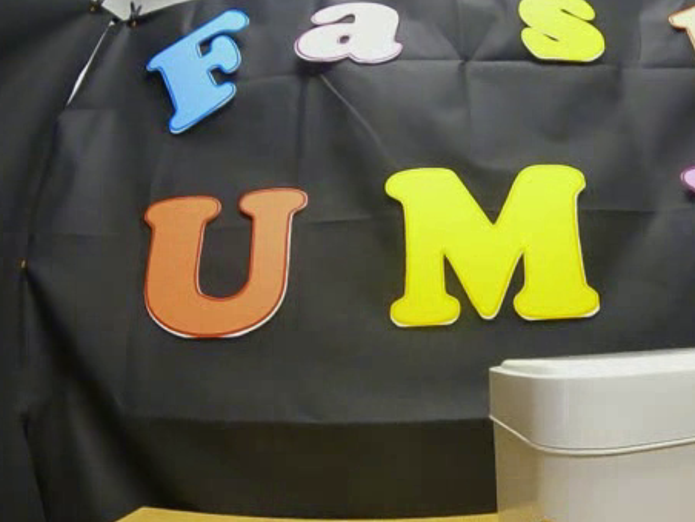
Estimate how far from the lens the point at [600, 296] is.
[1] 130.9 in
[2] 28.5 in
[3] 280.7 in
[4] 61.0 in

[2] 28.5 in

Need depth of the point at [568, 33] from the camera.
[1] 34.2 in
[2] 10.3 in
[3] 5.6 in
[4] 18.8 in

[1] 34.2 in

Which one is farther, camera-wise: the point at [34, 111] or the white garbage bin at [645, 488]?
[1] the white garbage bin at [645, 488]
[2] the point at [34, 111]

[2] the point at [34, 111]

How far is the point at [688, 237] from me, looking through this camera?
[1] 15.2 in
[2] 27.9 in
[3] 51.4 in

[2] 27.9 in

